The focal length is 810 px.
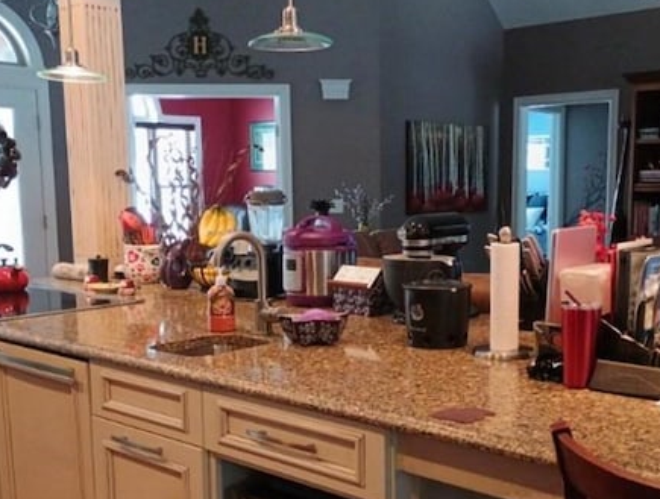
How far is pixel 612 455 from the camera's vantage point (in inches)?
52.3

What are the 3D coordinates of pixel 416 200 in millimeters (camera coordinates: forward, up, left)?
(6251, 375, -671)

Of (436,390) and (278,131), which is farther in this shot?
(278,131)

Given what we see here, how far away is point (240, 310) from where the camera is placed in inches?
114

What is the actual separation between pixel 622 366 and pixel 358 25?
4.66 meters

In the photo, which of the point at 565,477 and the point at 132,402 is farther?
the point at 132,402

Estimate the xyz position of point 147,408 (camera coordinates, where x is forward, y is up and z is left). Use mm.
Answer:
(2142, -418, 476)

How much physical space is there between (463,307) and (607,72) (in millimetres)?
4911

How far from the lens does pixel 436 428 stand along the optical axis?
1517 mm

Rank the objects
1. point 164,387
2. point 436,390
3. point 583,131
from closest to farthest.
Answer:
point 436,390, point 164,387, point 583,131

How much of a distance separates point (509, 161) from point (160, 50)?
9.94ft

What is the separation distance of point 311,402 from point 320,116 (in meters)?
4.61

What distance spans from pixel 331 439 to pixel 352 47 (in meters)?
4.67

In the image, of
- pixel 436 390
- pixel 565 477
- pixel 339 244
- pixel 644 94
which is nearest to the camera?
pixel 565 477

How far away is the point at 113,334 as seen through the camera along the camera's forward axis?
249cm

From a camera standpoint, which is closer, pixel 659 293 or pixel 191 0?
pixel 659 293

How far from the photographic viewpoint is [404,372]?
6.29ft

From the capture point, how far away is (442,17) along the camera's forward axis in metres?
6.38

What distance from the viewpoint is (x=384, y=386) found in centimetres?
180

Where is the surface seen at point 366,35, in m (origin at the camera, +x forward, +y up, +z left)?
(5.93, 1.55, -0.27)

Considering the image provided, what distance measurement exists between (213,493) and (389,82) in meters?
4.46

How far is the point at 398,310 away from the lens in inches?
99.6

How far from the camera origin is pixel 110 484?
2288 mm
